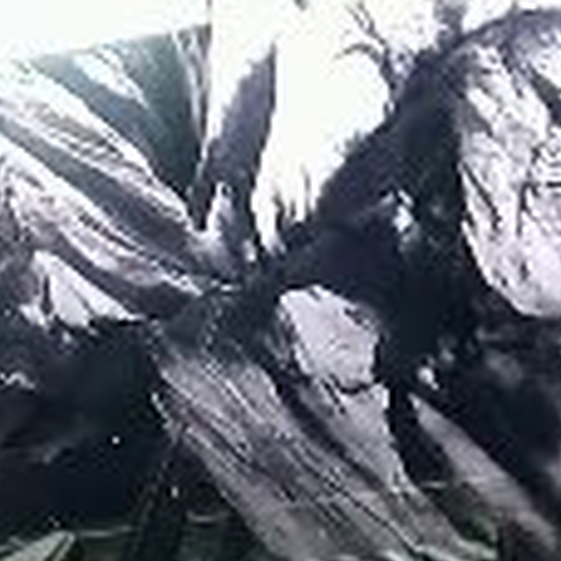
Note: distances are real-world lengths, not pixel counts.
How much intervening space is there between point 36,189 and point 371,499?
0.136m

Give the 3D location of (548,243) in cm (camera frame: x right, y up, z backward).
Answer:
(7.0, 1.0, -29.7)

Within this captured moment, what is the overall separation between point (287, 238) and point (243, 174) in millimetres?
21

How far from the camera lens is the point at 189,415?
0.336 metres

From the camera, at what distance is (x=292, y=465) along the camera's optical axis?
0.341 m

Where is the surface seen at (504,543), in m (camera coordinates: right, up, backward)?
(0.070, -0.082, -0.347)

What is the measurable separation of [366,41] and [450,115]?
0.090 feet

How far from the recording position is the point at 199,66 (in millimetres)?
285

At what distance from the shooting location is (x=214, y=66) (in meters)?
0.285

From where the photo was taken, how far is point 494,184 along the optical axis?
0.955 ft

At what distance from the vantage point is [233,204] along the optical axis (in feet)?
0.991

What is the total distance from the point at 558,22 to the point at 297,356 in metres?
0.113

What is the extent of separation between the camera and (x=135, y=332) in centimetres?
32.4

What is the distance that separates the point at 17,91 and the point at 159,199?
1.75 inches

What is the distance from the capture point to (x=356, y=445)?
1.099 feet

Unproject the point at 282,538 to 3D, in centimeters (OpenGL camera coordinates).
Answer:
(0.1, -8.3, -35.5)

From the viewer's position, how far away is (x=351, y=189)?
29.6cm

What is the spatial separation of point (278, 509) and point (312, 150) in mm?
120
